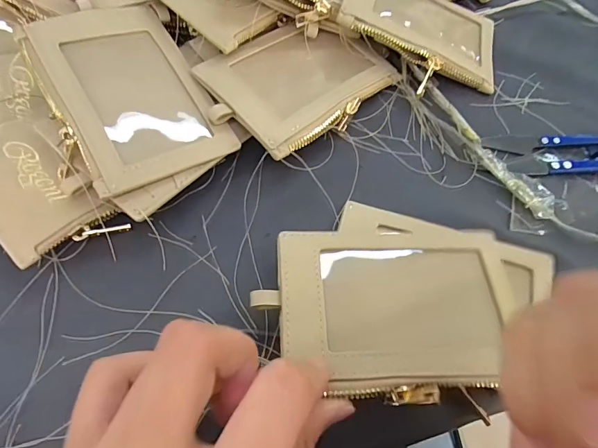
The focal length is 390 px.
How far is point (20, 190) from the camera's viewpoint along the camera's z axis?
0.19 metres

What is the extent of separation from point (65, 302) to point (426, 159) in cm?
20.4

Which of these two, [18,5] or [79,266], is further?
[18,5]

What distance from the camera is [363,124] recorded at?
237 mm

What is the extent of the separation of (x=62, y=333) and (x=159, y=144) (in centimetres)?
10.0

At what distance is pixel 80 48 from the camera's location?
206 mm

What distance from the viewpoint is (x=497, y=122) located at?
243mm

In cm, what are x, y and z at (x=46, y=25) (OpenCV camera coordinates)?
(-13.2, -10.4, 20.5)

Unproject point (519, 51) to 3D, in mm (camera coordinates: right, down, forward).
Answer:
(153, -119, 271)

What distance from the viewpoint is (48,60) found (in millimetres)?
197

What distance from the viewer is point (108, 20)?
220 millimetres

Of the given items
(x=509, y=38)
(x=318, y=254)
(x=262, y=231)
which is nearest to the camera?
(x=318, y=254)

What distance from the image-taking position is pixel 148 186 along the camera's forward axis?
19.0 centimetres

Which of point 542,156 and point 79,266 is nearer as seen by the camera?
point 79,266

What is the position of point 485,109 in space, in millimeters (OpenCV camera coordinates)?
(118, -72, 247)

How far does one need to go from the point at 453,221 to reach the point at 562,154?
87 mm

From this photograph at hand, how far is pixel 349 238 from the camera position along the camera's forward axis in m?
0.19

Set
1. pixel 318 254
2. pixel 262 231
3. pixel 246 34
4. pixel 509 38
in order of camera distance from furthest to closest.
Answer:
pixel 509 38 > pixel 246 34 > pixel 262 231 > pixel 318 254

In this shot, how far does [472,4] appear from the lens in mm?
296

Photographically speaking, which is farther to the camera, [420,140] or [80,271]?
[420,140]

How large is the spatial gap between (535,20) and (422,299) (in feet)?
0.80

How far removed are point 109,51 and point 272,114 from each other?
0.308 ft

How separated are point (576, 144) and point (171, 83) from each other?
24.1cm
